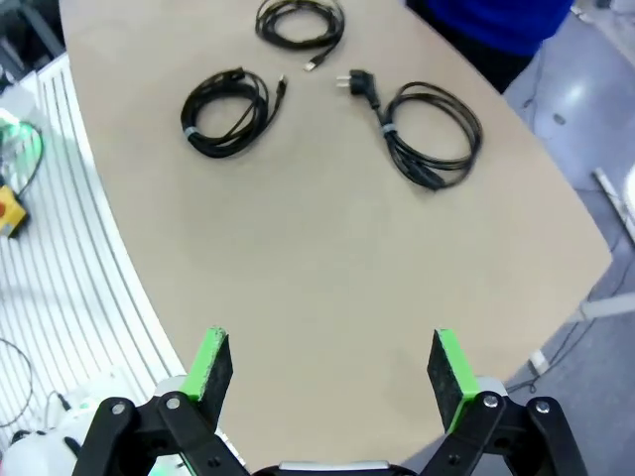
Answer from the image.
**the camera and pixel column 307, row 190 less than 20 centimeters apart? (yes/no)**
No

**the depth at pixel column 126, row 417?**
8.0 centimeters

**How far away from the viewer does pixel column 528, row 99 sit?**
158.7 centimeters

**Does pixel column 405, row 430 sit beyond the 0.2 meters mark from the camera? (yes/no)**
Yes

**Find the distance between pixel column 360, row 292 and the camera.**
41.0 centimeters

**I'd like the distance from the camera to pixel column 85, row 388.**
48.3 centimeters

